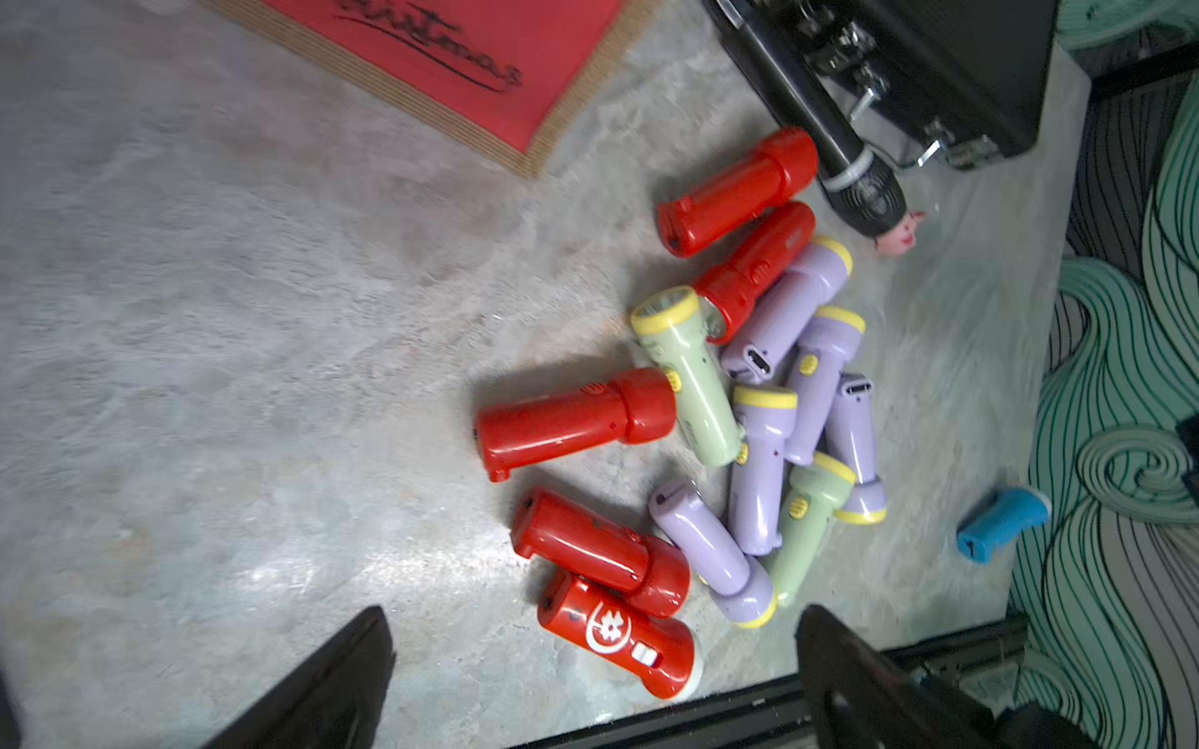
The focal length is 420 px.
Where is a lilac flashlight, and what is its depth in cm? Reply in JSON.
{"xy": [814, 279], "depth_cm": 33.0}
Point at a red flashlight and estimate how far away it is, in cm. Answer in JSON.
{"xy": [626, 560], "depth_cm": 27.6}
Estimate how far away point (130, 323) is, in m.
0.19
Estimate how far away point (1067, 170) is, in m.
0.56
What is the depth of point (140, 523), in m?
0.20
